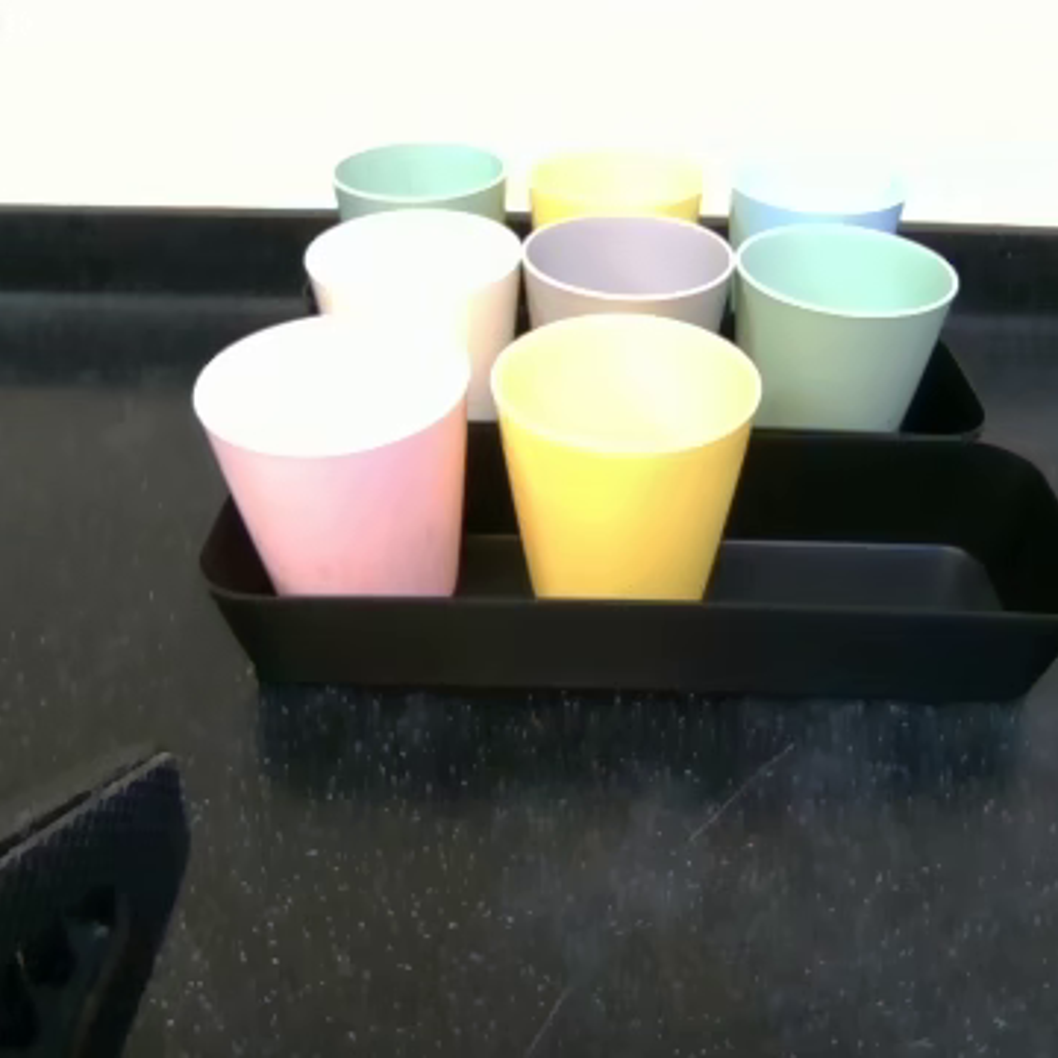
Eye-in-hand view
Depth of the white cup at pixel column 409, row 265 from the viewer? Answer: From where the picture was taken, the white cup at pixel column 409, row 265 is about 346 millimetres away.
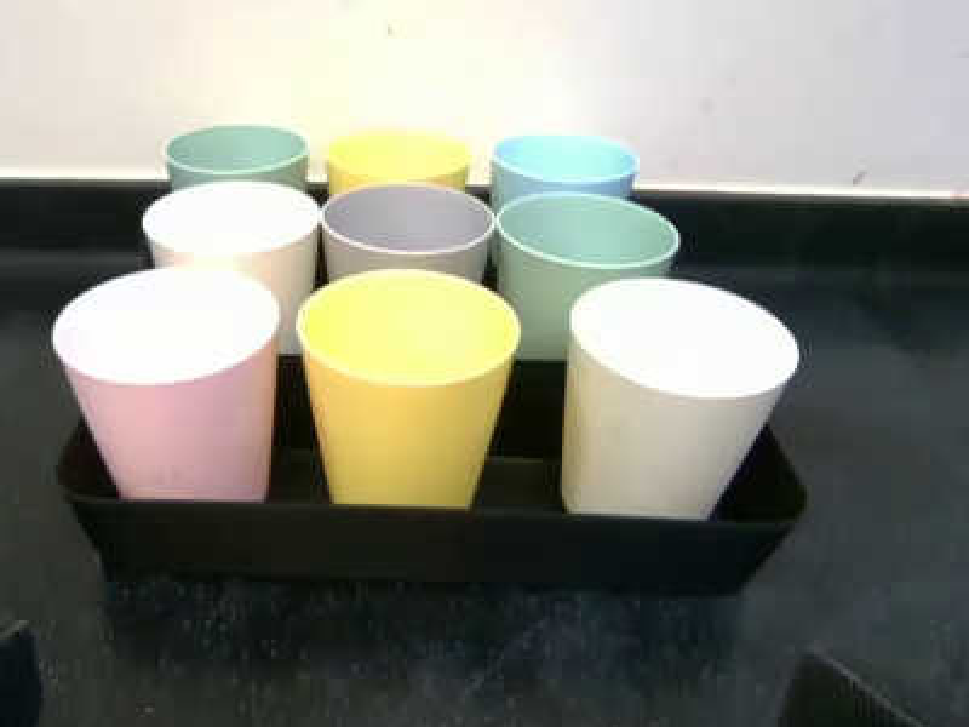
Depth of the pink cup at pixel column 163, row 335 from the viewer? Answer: From where the picture was taken, the pink cup at pixel column 163, row 335 is about 282 millimetres away.
